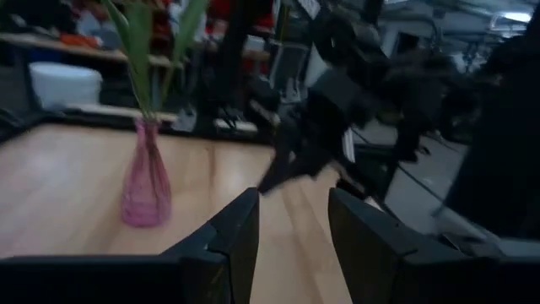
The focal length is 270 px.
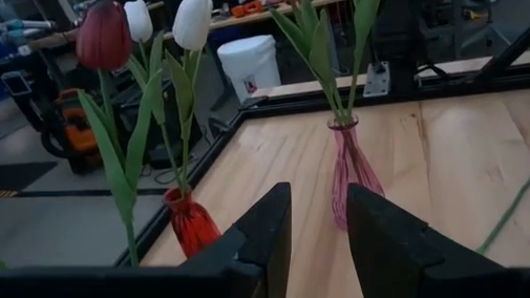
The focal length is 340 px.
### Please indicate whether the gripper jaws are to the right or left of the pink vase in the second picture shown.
left

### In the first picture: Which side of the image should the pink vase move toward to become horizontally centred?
right

